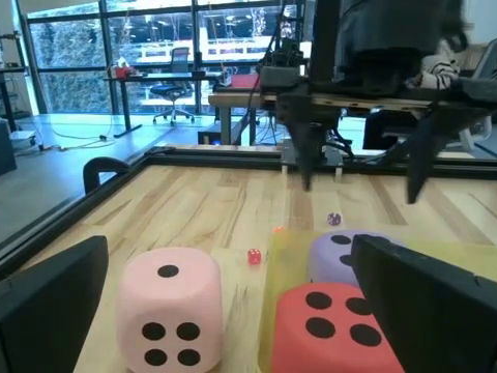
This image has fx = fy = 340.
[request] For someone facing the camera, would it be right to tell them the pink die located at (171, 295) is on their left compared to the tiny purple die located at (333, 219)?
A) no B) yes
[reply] A
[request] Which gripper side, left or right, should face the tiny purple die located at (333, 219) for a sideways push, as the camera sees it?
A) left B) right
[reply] B
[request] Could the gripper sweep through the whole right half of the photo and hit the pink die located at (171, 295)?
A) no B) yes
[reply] A
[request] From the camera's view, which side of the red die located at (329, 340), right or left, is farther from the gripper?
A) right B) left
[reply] A
